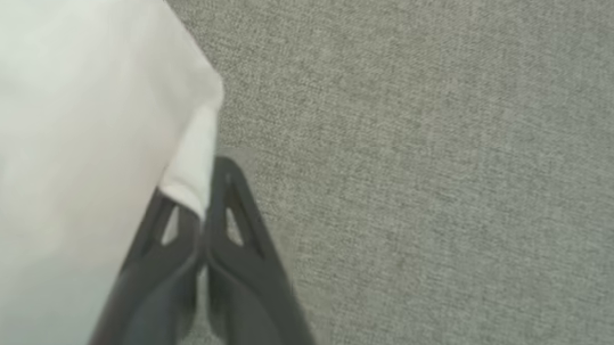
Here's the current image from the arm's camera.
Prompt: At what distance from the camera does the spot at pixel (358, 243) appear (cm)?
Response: 17.5 cm

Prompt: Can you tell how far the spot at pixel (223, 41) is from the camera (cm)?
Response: 17.3 cm

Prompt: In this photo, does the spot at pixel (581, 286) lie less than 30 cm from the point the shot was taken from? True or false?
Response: true

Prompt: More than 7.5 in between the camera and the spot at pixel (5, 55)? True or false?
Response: false

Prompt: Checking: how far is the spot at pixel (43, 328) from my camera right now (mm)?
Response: 132 mm

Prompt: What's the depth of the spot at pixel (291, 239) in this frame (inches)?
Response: 6.6 in

